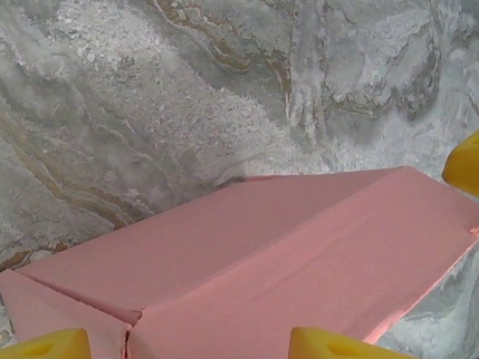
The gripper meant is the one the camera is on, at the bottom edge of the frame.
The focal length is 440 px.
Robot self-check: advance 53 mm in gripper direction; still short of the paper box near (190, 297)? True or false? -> false
